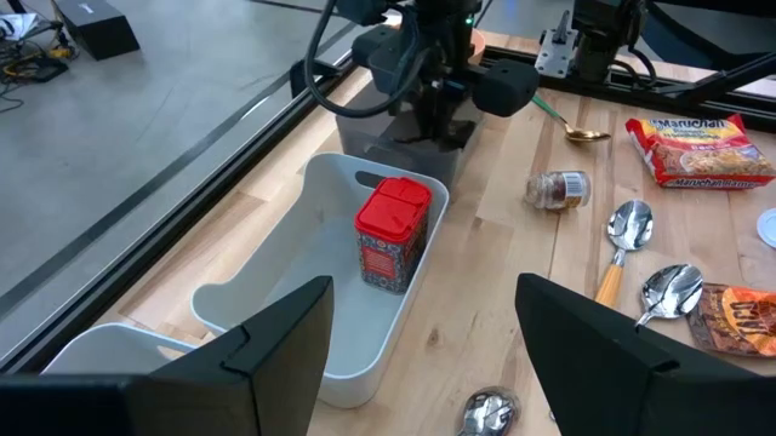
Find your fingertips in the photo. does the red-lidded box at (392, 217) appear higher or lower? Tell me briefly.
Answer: The red-lidded box at (392, 217) is higher in the photo.
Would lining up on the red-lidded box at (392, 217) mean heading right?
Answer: No.
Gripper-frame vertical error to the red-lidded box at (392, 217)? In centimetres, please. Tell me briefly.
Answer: Go 4.8 cm down.
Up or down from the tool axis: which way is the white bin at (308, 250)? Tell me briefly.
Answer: The gripper should go down.
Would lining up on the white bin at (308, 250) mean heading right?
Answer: No.
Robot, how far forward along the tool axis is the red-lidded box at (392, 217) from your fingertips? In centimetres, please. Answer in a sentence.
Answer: The fingertips would draw even with the red-lidded box at (392, 217) after a forward move of 19.9 cm.
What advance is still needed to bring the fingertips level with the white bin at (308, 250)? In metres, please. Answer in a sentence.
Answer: Moving straight along its axis, the tool tip reaches the level of the white bin at (308, 250) after 0.265 m.
